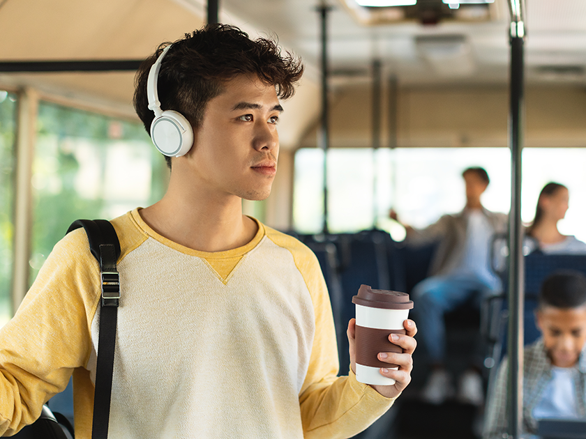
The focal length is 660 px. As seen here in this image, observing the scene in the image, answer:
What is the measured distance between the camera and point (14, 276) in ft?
11.6

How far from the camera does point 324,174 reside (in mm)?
4417

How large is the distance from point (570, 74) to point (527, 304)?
4.48 metres

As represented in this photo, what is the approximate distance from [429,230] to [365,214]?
3007 millimetres

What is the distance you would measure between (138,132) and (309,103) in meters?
3.23

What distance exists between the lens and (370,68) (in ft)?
22.9

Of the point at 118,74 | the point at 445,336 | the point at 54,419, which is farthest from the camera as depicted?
the point at 445,336

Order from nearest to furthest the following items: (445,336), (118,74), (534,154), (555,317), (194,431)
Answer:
(194,431) < (555,317) < (118,74) < (445,336) < (534,154)

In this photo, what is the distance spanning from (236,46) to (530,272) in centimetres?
250

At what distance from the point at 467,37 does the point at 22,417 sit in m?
5.15

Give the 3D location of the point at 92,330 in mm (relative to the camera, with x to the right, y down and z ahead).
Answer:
(-320, 178, 1069)

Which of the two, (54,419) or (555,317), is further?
(555,317)

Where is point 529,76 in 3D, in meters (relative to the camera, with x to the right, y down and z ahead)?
(2.60, -1.57, 7.13)

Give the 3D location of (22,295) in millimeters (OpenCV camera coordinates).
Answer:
(-1397, 392, 3483)

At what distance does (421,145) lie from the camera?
8131mm

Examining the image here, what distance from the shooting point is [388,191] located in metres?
8.20

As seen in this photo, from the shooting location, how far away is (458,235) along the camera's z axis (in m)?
5.38

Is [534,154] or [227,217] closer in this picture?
[227,217]

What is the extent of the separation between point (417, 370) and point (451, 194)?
3.42 m

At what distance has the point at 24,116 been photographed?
360cm

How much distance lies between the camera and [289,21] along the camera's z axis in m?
5.07

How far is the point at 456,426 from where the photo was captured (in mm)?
4678
